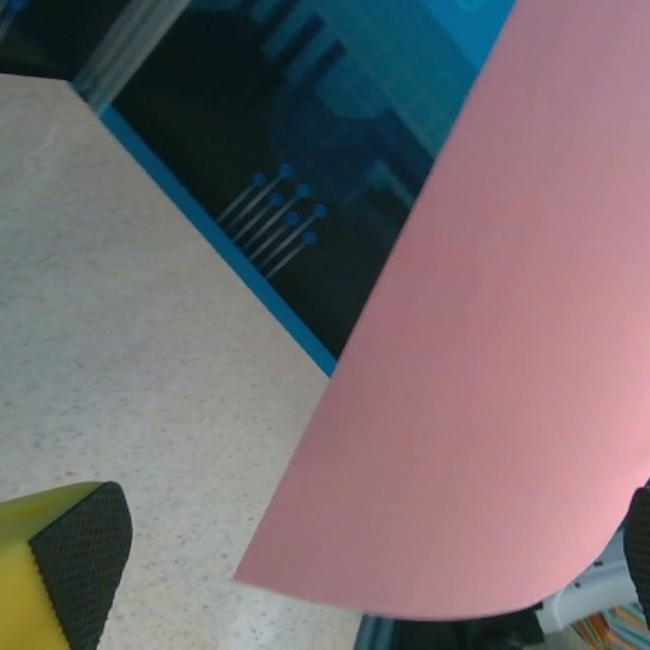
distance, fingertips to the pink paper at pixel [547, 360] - 0.053 m
